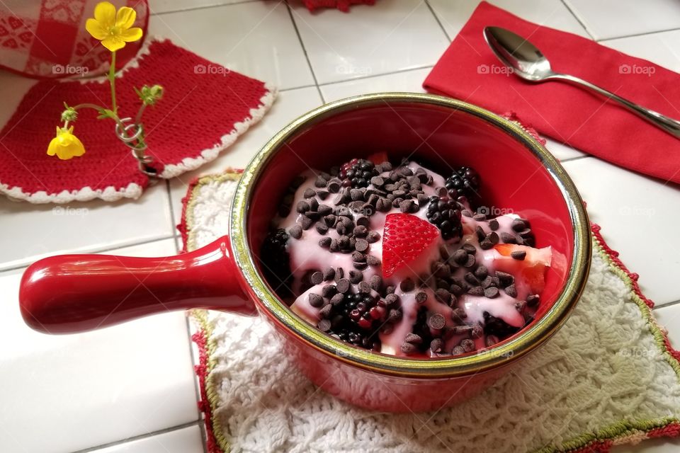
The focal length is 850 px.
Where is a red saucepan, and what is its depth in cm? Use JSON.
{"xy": [257, 203], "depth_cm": 34.2}
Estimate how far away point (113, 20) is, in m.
0.39
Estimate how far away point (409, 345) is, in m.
0.32
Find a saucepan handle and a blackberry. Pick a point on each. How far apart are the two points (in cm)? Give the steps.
Saucepan handle: at (127, 287), depth ~ 31.6 cm
Blackberry: at (276, 261), depth ~ 34.5 cm
Difference in the image plane ~ 5.4 cm
Depth difference = 34.5 - 31.6 = 2.9 cm
Distance = sqrt(difference in the image plane**2 + depth difference**2) = sqrt(5.4**2 + 2.9**2) = 6.1 cm
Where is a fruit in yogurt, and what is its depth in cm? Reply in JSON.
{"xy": [403, 259], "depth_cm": 33.2}
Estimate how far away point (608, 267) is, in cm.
41.0
